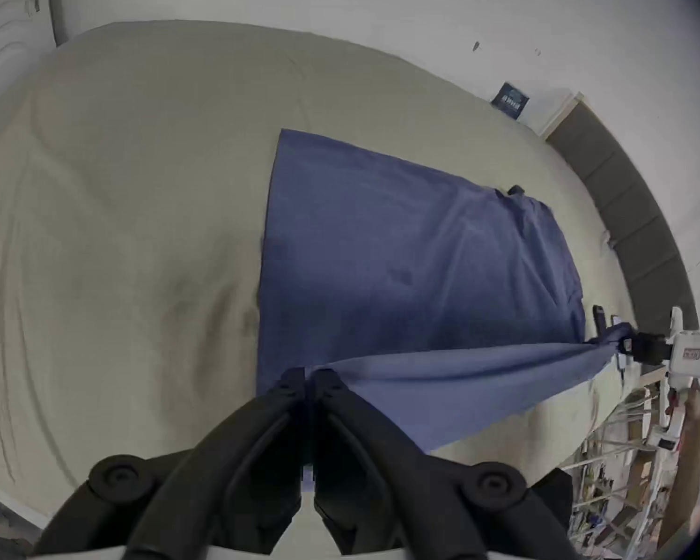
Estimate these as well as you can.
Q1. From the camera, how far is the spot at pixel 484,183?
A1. It's roughly 18.1 in from the lens.

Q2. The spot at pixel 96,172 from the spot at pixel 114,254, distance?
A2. The distance is about 5.0 in.

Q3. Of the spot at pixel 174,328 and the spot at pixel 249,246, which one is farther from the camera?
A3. The spot at pixel 249,246 lies farther out.

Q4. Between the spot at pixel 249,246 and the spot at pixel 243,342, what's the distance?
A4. Straight line: 3.6 in.

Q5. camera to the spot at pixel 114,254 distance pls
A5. Approximately 7.2 in.

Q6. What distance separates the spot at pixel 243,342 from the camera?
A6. Around 8.3 in.

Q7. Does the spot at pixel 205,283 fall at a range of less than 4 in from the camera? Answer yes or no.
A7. no

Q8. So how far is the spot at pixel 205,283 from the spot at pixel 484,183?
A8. Around 19.8 in, point to point.

